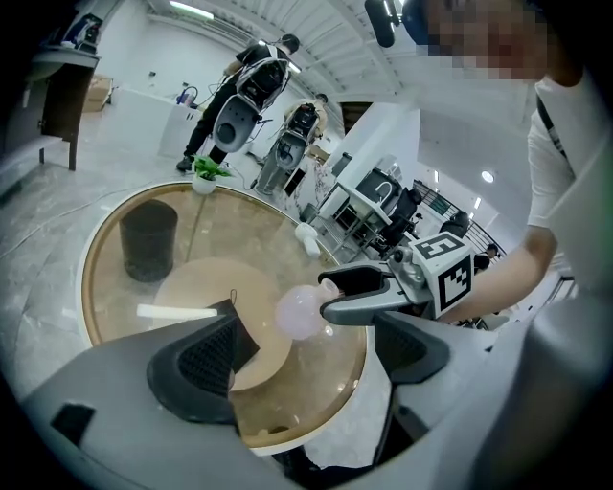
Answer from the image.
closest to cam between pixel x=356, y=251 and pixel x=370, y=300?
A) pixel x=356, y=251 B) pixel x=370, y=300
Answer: B
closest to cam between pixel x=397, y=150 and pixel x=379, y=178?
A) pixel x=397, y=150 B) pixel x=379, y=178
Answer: B
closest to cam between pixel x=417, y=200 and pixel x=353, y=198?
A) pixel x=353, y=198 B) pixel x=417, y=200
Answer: A
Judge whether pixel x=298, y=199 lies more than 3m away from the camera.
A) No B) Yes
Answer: A
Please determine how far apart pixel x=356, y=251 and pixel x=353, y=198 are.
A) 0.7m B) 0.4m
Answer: A
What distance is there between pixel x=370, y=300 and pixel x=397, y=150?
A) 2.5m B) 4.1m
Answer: B
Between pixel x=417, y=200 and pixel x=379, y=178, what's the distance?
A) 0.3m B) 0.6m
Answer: B
